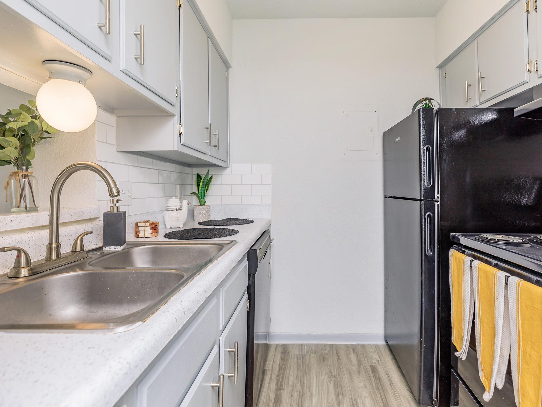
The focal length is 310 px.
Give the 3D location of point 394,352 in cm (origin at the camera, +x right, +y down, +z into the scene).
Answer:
(86, 104, 214)

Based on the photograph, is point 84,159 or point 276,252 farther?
point 276,252

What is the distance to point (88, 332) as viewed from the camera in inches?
20.3

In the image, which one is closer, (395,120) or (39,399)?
(39,399)

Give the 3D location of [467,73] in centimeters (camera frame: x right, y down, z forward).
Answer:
(130, -86, 199)

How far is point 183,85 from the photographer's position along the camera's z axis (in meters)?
1.49

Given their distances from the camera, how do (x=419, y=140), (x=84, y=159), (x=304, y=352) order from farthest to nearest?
(x=304, y=352) → (x=419, y=140) → (x=84, y=159)

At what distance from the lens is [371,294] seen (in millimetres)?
2441

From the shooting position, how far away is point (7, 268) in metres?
0.90

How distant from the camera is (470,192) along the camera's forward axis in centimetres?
154

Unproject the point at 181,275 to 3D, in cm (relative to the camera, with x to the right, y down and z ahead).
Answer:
(-25, 20, 88)

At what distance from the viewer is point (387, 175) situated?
7.43ft

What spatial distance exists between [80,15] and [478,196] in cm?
176

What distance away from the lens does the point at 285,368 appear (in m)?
2.11

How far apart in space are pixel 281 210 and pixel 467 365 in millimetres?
1540

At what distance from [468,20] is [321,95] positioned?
1041 mm

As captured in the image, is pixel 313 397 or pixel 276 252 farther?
pixel 276 252

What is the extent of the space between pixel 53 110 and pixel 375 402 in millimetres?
2036

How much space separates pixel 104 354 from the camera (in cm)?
44

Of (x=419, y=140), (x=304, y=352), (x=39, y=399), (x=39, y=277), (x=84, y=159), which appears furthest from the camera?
(x=304, y=352)

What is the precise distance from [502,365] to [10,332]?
140cm

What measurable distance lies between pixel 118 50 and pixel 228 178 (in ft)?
5.21

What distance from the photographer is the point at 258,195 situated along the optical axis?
2.52 m
